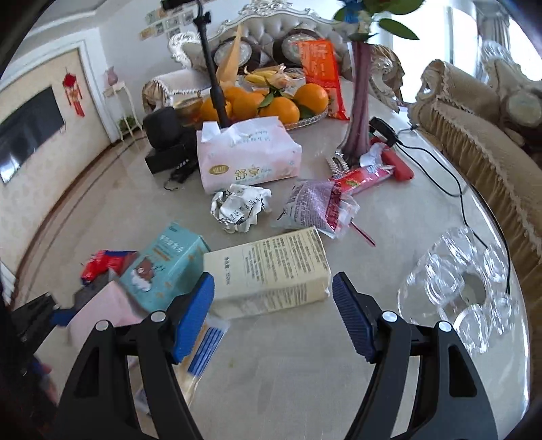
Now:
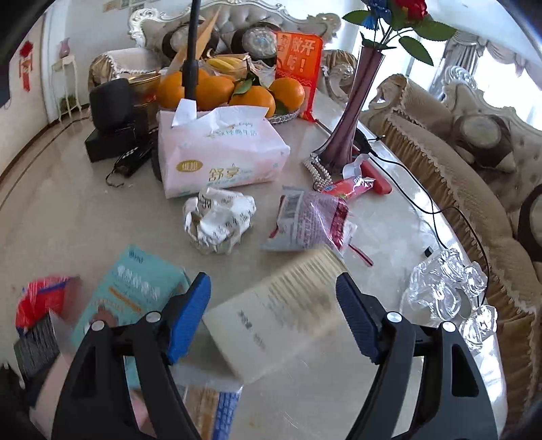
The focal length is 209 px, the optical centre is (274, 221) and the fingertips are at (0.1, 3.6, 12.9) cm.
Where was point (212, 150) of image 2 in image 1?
[233, 155]
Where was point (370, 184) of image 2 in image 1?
[388, 171]
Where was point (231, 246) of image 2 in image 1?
[248, 226]
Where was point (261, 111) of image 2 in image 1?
[273, 119]
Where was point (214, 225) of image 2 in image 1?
[231, 209]
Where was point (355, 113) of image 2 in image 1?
[362, 107]
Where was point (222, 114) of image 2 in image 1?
[239, 127]
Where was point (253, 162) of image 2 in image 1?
[269, 162]
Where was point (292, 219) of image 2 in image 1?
[293, 202]
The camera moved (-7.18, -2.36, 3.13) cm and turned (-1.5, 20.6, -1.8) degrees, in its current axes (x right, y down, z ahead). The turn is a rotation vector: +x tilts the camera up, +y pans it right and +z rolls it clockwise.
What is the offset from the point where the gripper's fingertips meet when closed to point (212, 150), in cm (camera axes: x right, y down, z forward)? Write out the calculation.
In image 1: (233, 155)
Lens distortion: small
Without the rotation = (233, 155) rotated by (1.5, -20.6, 1.8) degrees = (147, 136)
Shift in x = 147 − 212 = -65 px
Pixels from centre = 147 − 274 = -127 px
Depth = (focal length × move right − pixels from centre × move ahead) / shift = (209 × (-7.18) − (-127) × 3.13) / (-65) = (-1500.62 − (-397.51)) / (-65) = -1103.11 / (-65) = 17.0 cm
Right of the camera ≈ -5.4 cm
Down from the camera ≈ -6.3 cm
From the fingertips = (right, down, depth) − fingertips = (-5.4, -6.3, 17.0) − (0.1, 3.6, 12.9) = (-5.5, -9.9, 4.1) cm
Is that point where the fingertips would close? no
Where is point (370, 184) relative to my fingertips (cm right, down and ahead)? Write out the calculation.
In image 1: (388, 171)
Lens distortion: too large to triangulate
Depth by eye ≈ 26.9 cm
Right of the camera ≈ 13.6 cm
Down from the camera ≈ -5.3 cm
From the fingertips = (right, down, depth) − fingertips = (13.6, -5.3, 26.9) − (0.1, 3.6, 12.9) = (13.5, -8.9, 14.0) cm
Is that point where the fingertips would close? no
